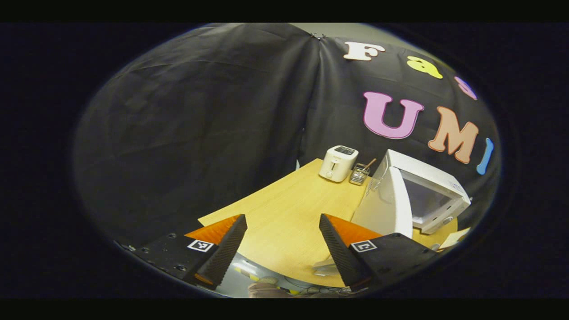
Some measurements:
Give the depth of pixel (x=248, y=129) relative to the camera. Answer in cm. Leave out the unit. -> 60.6
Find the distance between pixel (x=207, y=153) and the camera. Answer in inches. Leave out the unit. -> 19.9
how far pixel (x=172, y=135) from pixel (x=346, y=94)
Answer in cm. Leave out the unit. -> 84.3
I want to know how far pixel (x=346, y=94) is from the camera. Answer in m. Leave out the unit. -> 0.670
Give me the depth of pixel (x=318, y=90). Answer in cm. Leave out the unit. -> 74.0
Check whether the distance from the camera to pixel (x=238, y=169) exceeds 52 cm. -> Yes.
